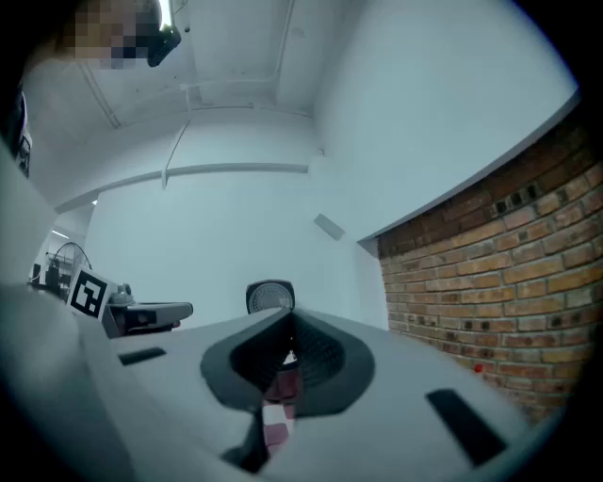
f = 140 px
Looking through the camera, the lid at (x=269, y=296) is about 73.0 cm away.
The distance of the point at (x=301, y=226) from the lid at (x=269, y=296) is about 53.0 cm.
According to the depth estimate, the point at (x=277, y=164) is 108.2 cm from the camera.
